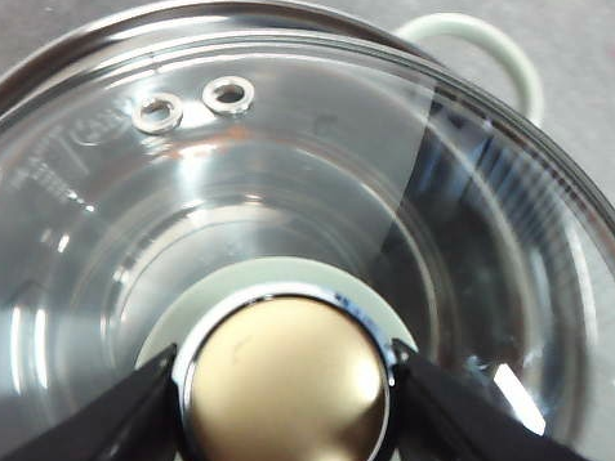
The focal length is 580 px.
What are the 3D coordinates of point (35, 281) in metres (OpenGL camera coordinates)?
(-0.080, -0.015, -0.169)

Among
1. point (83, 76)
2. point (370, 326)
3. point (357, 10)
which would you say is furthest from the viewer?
point (357, 10)

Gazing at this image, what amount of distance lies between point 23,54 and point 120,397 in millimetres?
316

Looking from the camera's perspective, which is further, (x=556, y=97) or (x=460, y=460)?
(x=556, y=97)

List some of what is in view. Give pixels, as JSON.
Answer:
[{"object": "clear glass lid", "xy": [57, 254]}]

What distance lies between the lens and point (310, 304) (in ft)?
0.364

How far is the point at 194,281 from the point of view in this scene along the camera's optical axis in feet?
0.584

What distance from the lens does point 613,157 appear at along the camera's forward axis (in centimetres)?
38.5

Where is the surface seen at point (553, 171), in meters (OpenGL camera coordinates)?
(0.072, 0.017, -0.176)

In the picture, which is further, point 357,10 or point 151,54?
point 357,10

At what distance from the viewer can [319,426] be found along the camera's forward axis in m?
0.105

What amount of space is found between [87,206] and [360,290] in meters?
0.095

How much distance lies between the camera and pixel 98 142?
167mm

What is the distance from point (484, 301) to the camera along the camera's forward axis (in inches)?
7.54

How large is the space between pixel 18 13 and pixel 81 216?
246mm

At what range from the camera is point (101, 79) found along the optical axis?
0.161 metres

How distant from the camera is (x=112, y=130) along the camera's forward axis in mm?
168

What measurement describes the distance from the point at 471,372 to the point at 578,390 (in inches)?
1.25
